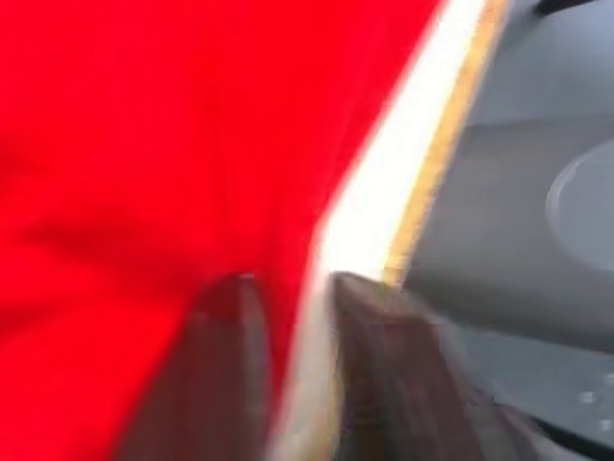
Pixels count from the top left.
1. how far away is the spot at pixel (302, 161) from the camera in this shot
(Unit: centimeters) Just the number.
9.6
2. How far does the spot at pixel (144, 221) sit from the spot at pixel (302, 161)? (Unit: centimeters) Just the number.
2.4
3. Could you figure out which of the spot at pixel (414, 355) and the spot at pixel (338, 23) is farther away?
spot at pixel (338, 23)
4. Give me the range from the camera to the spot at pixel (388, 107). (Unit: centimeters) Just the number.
10.1
